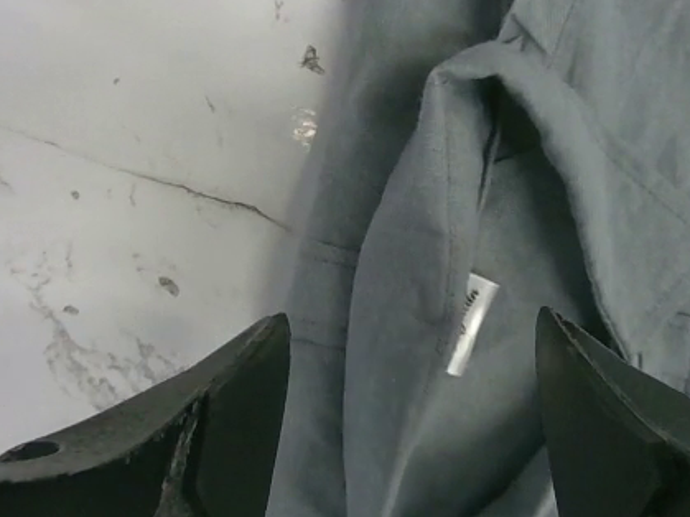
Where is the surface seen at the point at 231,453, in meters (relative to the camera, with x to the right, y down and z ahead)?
(-0.018, 0.031, 0.105)

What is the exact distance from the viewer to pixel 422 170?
16.5cm

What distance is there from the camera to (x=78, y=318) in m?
0.200

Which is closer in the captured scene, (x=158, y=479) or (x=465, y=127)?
(x=158, y=479)

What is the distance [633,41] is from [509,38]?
0.186 feet

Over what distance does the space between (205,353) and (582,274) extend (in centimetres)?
12.5

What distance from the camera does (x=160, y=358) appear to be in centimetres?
20.6

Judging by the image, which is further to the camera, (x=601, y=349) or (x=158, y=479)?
(x=601, y=349)

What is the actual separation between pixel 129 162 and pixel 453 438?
0.431 ft

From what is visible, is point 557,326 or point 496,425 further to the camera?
point 496,425

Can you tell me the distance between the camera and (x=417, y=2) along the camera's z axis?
0.200 metres

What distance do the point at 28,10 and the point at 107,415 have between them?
5.76 inches

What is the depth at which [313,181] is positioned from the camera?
0.215 m

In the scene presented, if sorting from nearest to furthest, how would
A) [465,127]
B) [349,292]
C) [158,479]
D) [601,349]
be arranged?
[158,479]
[601,349]
[465,127]
[349,292]

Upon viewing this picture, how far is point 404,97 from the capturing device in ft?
0.630

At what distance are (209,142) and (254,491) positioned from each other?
11.9 centimetres

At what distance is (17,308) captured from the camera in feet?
0.642

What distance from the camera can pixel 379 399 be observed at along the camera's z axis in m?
0.175

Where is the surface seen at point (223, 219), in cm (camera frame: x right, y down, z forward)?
(-3.8, -1.2, 20.9)

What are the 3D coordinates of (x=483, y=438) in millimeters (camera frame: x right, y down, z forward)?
(45, 59, 207)

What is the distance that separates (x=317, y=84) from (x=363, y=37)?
0.023 metres

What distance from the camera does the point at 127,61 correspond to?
19.9cm

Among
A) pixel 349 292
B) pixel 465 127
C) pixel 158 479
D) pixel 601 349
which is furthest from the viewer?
pixel 349 292
